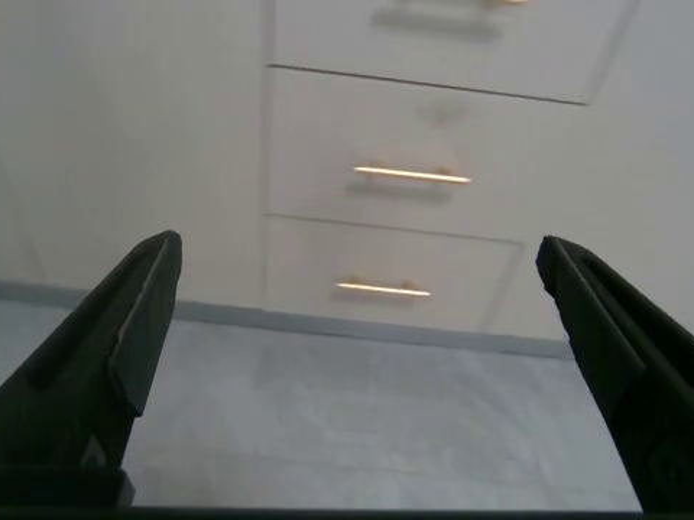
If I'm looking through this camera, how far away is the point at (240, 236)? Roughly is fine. 72 cm
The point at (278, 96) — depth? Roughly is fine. 58 cm
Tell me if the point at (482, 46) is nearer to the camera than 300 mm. no
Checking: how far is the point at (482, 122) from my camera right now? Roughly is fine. 59 cm
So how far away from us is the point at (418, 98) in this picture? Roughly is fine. 57 cm
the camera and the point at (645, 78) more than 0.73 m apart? no
